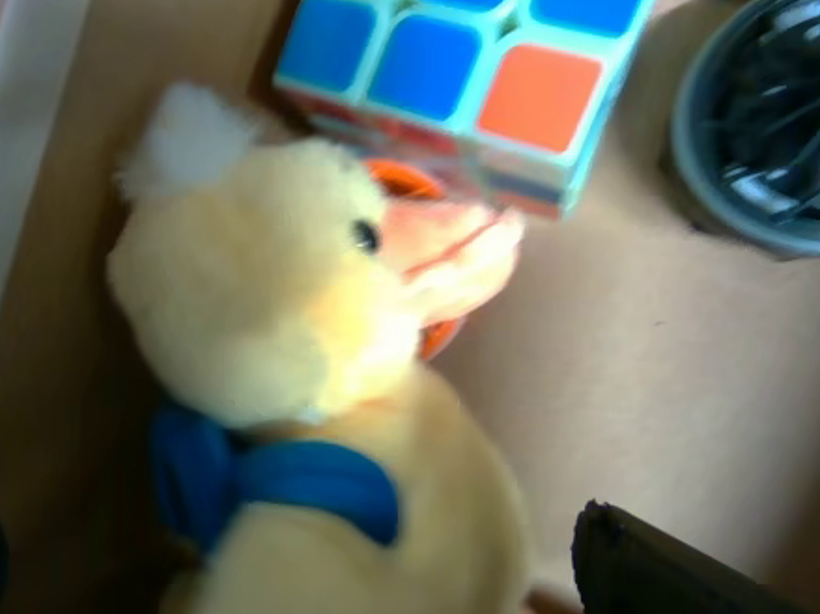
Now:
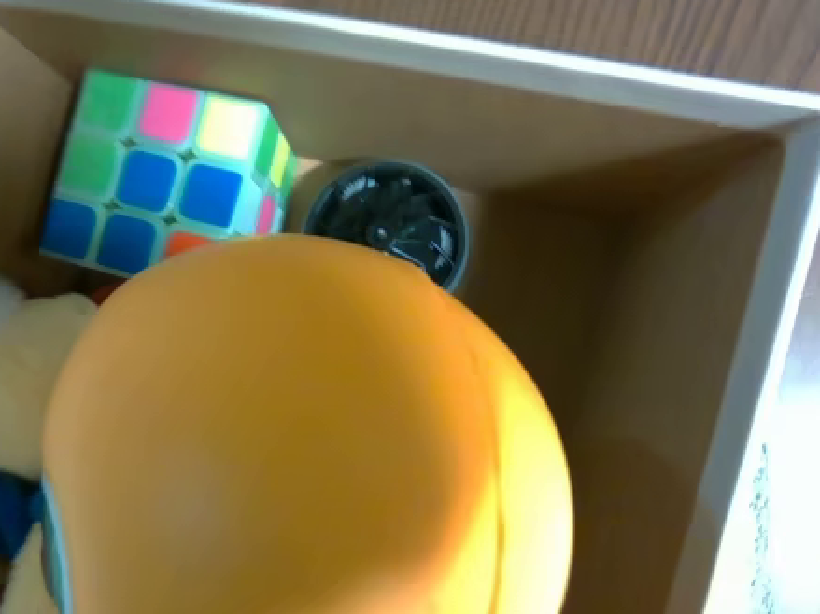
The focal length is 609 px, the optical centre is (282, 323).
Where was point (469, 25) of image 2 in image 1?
out of view
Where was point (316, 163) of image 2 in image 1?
out of view
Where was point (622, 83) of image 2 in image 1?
out of view
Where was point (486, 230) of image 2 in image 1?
out of view
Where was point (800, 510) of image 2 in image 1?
out of view
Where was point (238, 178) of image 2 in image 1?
out of view
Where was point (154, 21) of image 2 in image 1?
out of view
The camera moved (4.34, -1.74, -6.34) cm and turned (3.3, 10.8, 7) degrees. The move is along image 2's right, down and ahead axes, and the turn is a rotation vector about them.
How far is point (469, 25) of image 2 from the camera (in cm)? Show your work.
Match in image 1: out of view, so can't triangulate
Estimated depth ≈ 21.2 cm
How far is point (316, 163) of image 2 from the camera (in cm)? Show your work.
Match in image 1: out of view, so can't triangulate
Estimated depth ≈ 21.5 cm
